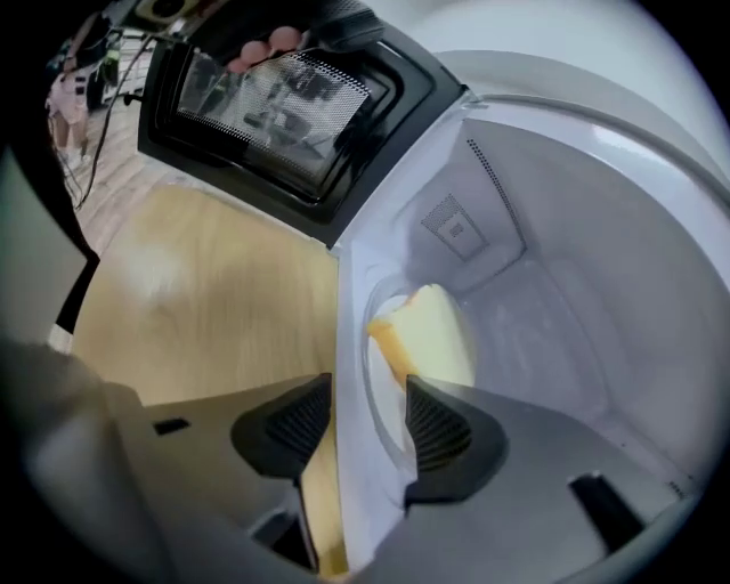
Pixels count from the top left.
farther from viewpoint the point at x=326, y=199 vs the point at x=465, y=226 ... The point at x=465, y=226
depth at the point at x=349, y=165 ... 16 centimeters
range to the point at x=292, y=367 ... 14 centimeters
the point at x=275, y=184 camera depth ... 17 centimeters
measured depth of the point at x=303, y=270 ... 20 centimeters
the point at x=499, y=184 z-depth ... 15 centimeters
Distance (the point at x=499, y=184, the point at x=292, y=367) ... 29 centimeters
